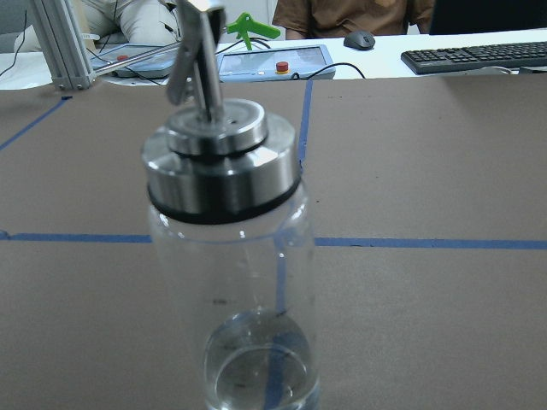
How far does the camera sit from the keyboard at pixel 479,55?
The camera is 96 cm from the keyboard at pixel 479,55.
How far does the camera sit from the spot at pixel 335,231?
The camera is 34 cm from the spot at pixel 335,231.
How far does the camera sit from the spot at pixel 8,296?
The camera is 30 cm from the spot at pixel 8,296.
How far does the camera sit from the spot at pixel 241,96?
The camera is 62 cm from the spot at pixel 241,96.
How far does the camera sit from the spot at pixel 2,332?
The camera is 27 cm from the spot at pixel 2,332.
How far does the camera sit from the spot at pixel 80,359?
The camera is 25 cm from the spot at pixel 80,359.
depth from camera for the spot at pixel 253,273
14 cm.
Tell me the distance from the camera to the spot at pixel 308,104.
The camera is 57 cm from the spot at pixel 308,104.
